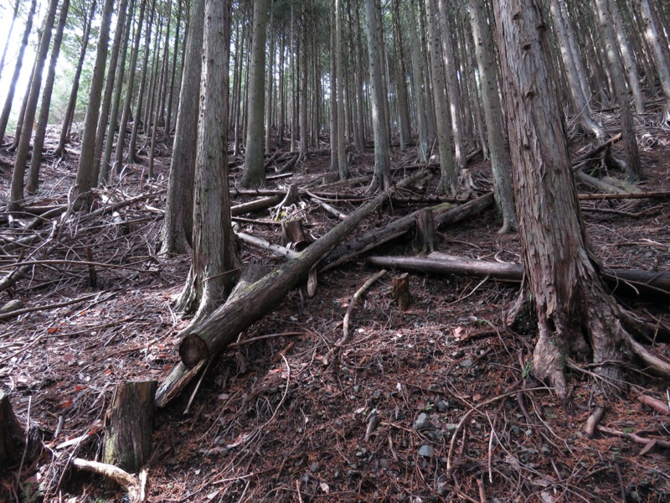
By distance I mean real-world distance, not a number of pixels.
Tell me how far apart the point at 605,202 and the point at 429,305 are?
5.20m

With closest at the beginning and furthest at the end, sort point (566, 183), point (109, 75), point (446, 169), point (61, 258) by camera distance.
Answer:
point (566, 183) → point (61, 258) → point (446, 169) → point (109, 75)

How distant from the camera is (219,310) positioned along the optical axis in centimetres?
343

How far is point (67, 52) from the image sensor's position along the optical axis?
1892cm

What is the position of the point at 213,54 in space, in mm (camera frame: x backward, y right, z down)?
(-4062, -1465, -2377)

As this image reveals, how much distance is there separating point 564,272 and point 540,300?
294 millimetres

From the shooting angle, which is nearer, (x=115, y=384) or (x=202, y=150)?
(x=115, y=384)

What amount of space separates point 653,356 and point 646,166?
836 cm

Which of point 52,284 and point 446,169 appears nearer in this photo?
point 52,284

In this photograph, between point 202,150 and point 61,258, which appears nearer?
point 202,150

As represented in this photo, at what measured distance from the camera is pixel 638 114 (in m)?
11.2

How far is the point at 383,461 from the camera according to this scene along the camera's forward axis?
7.20 ft

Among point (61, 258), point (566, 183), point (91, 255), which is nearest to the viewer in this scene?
point (566, 183)

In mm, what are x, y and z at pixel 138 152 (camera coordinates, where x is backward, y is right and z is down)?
(-17547, -10269, -5189)

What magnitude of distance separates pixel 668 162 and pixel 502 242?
21.0 ft

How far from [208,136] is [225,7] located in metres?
1.62

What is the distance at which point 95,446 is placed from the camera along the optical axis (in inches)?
104

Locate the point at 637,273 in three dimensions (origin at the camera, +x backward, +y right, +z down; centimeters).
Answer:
(-294, 265, 19)

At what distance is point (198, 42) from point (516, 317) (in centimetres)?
633

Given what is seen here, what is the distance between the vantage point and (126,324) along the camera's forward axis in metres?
4.14

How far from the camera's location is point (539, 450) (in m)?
2.05

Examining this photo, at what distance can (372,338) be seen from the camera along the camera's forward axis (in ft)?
11.2

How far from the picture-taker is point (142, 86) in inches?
643
